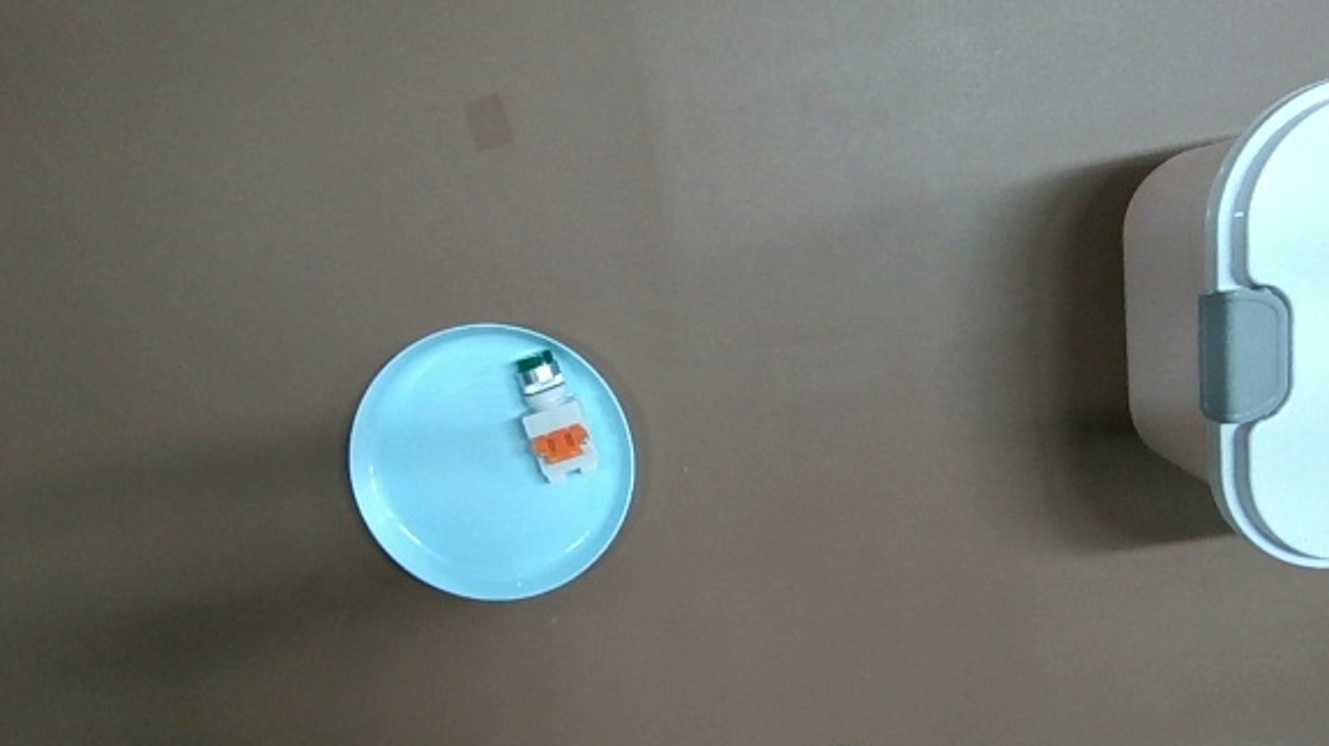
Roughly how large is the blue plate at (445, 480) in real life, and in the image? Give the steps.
Physical span ≈ 18.6 cm
Edge pixels: (390, 360), (593, 563)
Span in the image = sqrt((593 - 390)^2 + (563 - 360)^2) = 287 px
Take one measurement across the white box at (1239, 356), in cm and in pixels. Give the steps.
Physical span ≈ 19.3 cm
Edge pixels: (1239, 136), (1239, 530)
Span in the image = 530 - 136 = 394 px
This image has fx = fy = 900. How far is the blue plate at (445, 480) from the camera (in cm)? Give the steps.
Distance from the camera = focal length * physical span / span in the image = 900 * 18.6 / 287 = 58.3 cm
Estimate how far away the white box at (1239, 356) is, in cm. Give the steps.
Distance from the camera = focal length * physical span / span in the image = 900 * 19.3 / 394 = 44.1 cm
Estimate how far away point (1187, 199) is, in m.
0.457
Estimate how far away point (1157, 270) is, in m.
0.498
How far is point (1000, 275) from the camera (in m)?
0.565
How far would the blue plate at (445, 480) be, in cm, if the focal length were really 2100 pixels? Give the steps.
Distance from the camera = focal length * physical span / span in the image = 2100 * 18.6 / 287 = 136.1 cm
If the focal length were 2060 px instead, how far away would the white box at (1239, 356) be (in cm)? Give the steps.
Distance from the camera = focal length * physical span / span in the image = 2060 * 19.3 / 394 = 100.9 cm
